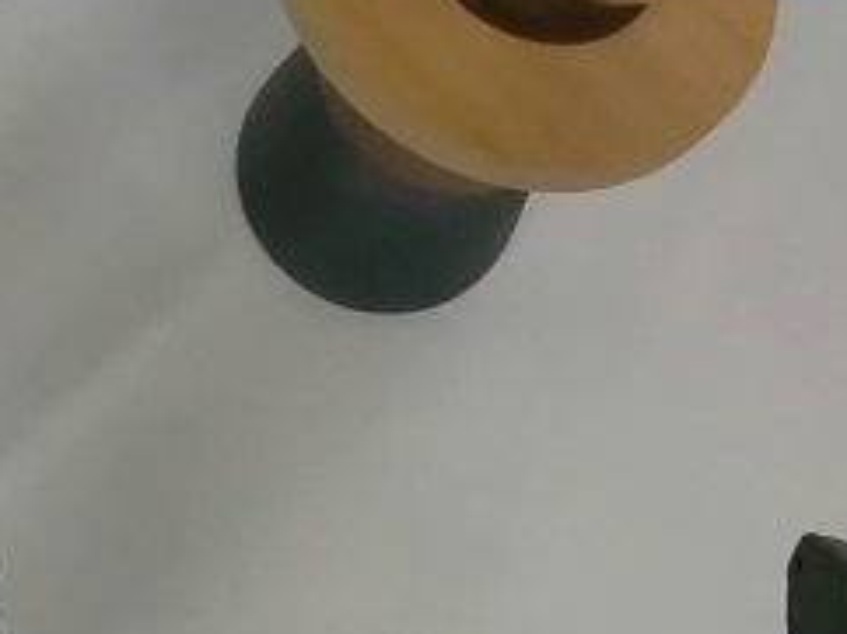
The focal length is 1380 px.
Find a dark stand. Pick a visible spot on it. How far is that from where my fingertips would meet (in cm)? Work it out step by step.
Where the fingertips would meet: at (385, 571), depth ≈ 14.9 cm
Dark stand: at (369, 229), depth ≈ 38.7 cm
Forward = object depth - fingertip depth = 38.7 - 14.9 = 23.8 cm
Right of the fingertips ≈ -0.7 cm
Down from the fingertips ≈ -6.9 cm
Total distance = √(forward² + right² + down²) = √(23.8² + (-0.7)² + (-6.9)²) = 24.8 cm
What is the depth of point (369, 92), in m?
0.29
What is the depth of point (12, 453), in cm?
38.2
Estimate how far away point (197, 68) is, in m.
0.43
